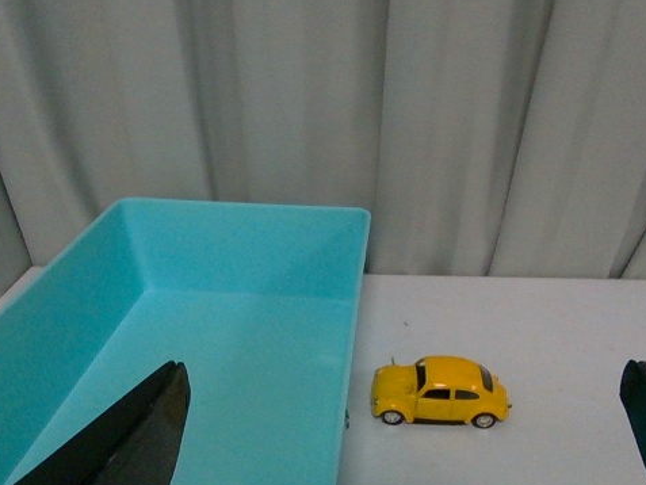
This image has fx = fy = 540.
How far away from the viewer does the yellow beetle toy located at (442,392) sit (centimetres)? Leave out the unit.
39.2
What's the 3D distance the pale pleated curtain located at (459,81) to the point at (343,205) (centimetres)? Leave out the unit.
16.0
Find which of the pale pleated curtain located at (459,81) and the point at (343,205) lies farther from the camera.
point at (343,205)
Between the white tabletop located at (580,324) and the yellow beetle toy located at (442,392), what's the distance (centimetres)? Leave out the unit.
20.2
